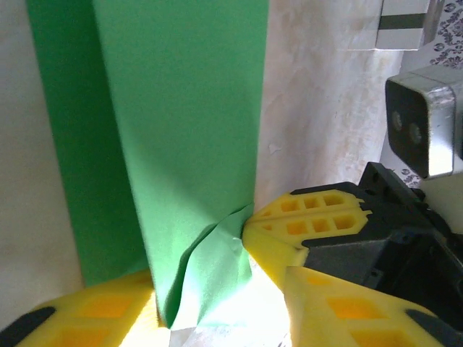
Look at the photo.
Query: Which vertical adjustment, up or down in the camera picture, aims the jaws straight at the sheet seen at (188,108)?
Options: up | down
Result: up
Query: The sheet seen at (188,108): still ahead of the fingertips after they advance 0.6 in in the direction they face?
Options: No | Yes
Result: Yes
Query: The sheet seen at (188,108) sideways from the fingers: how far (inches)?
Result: left 0.6 in
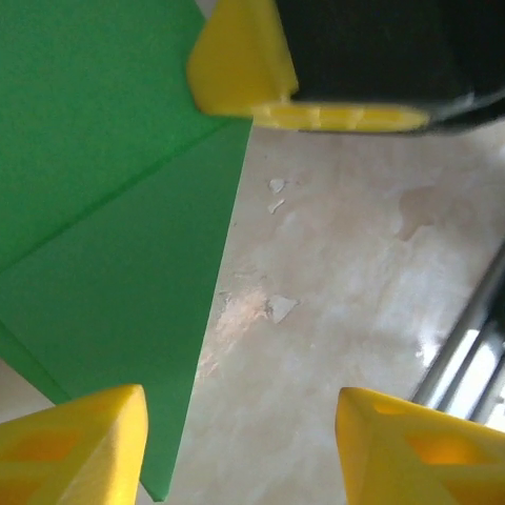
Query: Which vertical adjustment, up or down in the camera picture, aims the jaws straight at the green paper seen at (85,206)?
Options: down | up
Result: up
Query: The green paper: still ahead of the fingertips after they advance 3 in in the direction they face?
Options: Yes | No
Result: No
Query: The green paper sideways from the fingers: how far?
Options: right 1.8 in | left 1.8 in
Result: left 1.8 in
